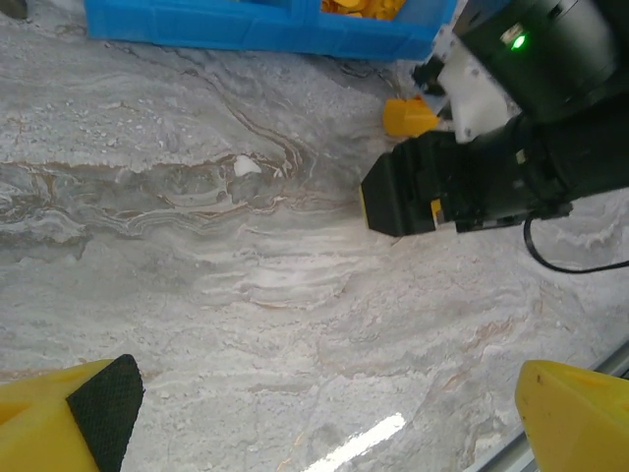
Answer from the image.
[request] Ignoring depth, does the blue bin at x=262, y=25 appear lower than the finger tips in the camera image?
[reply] no
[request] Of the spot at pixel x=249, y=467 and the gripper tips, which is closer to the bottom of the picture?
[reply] the spot at pixel x=249, y=467
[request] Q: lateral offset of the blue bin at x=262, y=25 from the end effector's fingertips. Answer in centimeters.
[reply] 4.8 cm to the left
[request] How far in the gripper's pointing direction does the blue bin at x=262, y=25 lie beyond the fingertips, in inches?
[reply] 10.6 in
